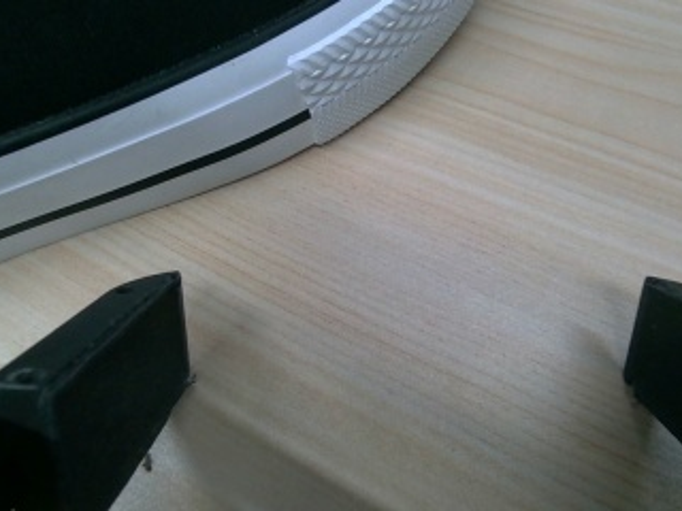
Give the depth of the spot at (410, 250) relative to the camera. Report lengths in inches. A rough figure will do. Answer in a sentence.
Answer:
Seen from the camera, the spot at (410, 250) lies at a depth of 5 in.
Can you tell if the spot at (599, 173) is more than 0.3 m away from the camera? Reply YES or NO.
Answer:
NO
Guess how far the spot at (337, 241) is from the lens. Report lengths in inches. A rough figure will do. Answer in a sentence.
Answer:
The distance from the camera to the spot at (337, 241) is 5 in.
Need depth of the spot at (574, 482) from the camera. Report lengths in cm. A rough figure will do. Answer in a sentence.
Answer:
Measured from the camera, the spot at (574, 482) is 9 cm away.
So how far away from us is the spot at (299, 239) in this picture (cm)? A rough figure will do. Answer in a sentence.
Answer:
The spot at (299, 239) lies at roughly 12 cm from the camera.
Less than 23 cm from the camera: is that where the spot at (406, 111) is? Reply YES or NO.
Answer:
YES
